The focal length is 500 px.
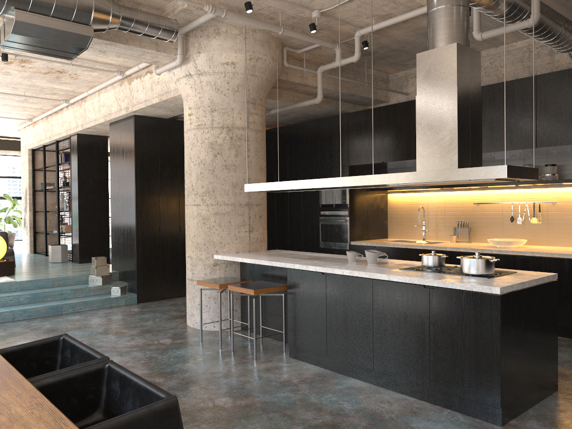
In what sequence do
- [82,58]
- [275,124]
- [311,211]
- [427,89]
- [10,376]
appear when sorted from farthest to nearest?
[275,124] → [311,211] → [82,58] → [427,89] → [10,376]

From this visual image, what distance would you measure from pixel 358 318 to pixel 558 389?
169 cm

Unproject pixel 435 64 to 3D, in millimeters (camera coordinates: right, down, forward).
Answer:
(1209, -1214, 4008)

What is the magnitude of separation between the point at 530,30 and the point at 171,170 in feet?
18.4

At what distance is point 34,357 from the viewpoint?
295cm

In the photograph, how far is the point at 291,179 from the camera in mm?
9016

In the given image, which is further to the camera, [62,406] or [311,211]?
[311,211]

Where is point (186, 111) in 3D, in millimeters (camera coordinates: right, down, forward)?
(-1276, -1319, 6338)

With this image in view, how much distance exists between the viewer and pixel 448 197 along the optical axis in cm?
777

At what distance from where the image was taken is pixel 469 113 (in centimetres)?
399

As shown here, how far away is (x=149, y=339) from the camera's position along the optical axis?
5743 millimetres

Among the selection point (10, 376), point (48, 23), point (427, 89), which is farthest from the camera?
point (48, 23)

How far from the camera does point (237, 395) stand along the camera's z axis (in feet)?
13.1

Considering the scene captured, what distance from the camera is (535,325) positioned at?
12.2ft

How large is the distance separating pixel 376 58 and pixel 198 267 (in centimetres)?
421

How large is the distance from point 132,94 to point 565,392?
6.70 m

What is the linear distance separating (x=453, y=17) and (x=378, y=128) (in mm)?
3561

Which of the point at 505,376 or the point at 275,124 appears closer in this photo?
the point at 505,376

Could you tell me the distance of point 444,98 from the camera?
3.95m

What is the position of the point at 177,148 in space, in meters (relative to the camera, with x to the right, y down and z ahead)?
(-1.83, -1.11, 8.40)

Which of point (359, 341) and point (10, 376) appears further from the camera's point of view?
point (359, 341)

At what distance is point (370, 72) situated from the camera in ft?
27.1

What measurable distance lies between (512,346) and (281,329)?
8.82 ft
